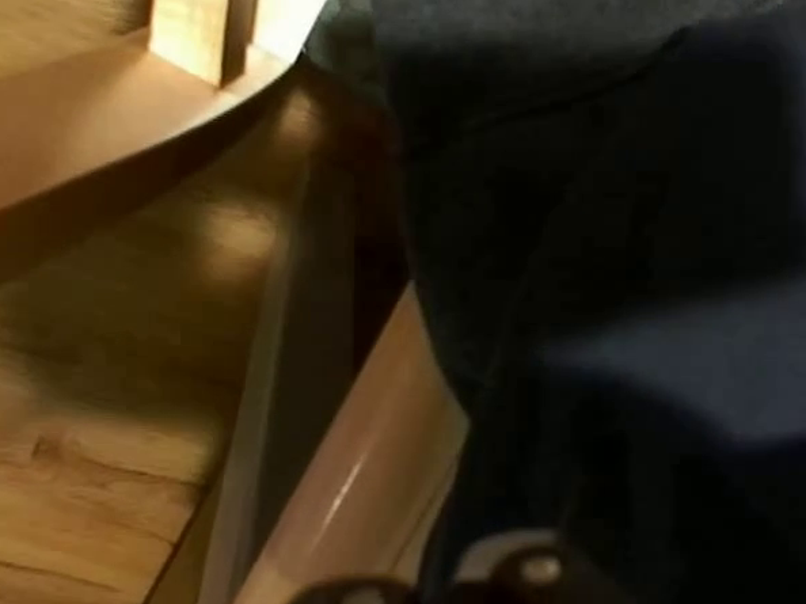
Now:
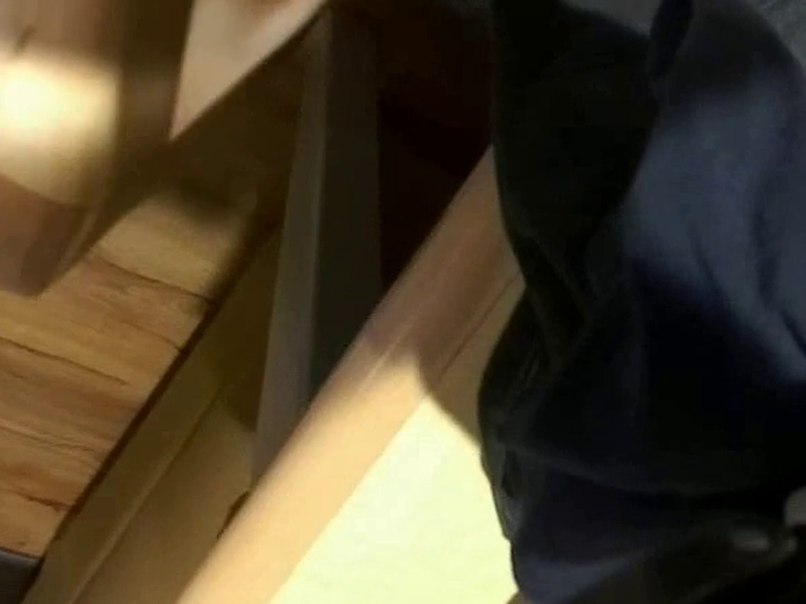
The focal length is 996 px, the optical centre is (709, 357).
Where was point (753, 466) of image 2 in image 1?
moved
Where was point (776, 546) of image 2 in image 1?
on the gripper
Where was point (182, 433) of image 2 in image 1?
out of view
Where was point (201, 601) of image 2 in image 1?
out of view
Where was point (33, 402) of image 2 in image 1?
out of view
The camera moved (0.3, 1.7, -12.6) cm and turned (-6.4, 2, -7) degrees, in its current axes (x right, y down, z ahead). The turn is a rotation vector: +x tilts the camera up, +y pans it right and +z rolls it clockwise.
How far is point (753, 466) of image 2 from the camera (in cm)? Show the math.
Same point in image 1: it moved, so can't triangulate
Estimated depth ~ 16.1 cm
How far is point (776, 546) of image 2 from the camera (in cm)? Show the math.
Same point in image 1: it moves with the camera, so can't triangulate
Estimated depth ~ 11.9 cm
